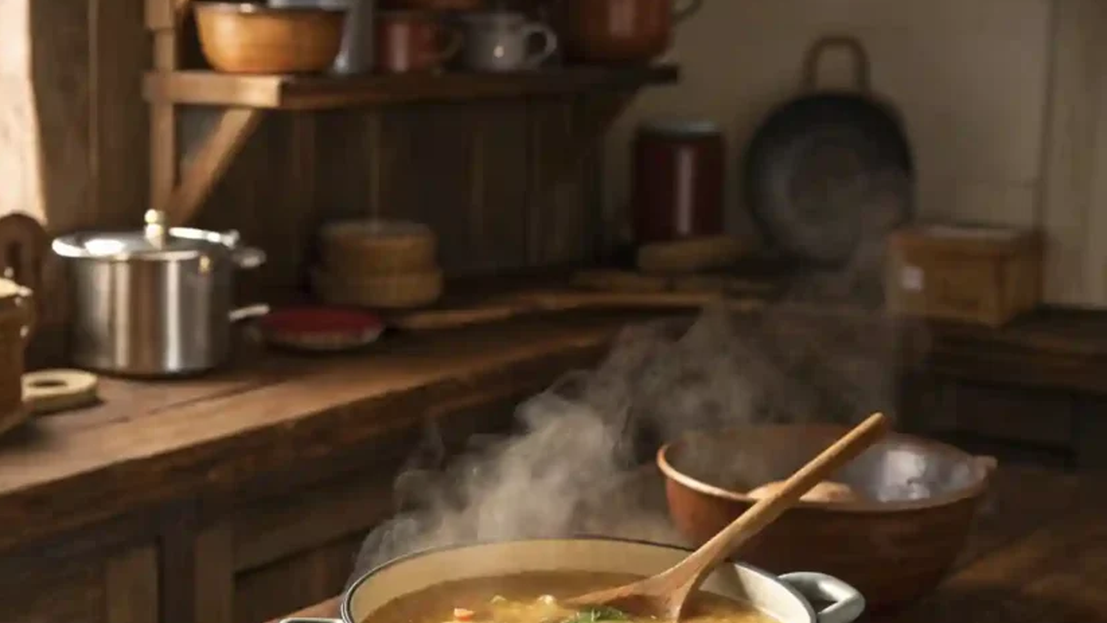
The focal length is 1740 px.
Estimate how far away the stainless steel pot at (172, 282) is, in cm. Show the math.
Edge pixels: (54, 254), (266, 254)
True size ≈ 31.7 cm
Size in pixels = 266 − 54 = 212 px
Distance = focal length × true size / size in pixels = 1740 × 31.7 / 212 = 260.2 cm
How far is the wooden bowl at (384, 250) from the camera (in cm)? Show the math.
Edge pixels: (317, 246), (437, 246)
True size ≈ 21.1 cm
Size in pixels = 437 − 317 = 120 px
Distance = focal length × true size / size in pixels = 1740 × 21.1 / 120 = 305.9 cm
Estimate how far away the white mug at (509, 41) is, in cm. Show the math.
Edge pixels: (463, 41), (557, 41)
True size ≈ 17.1 cm
Size in pixels = 557 − 463 = 94 px
Distance = focal length × true size / size in pixels = 1740 × 17.1 / 94 = 316.5 cm
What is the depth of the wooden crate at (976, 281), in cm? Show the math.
Edge pixels: (888, 269), (1043, 279)
True size ≈ 28.7 cm
Size in pixels = √((1043 − 888)² + (279 − 269)²) = 155 px
Distance = focal length × true size / size in pixels = 1740 × 28.7 / 155 = 322.2 cm
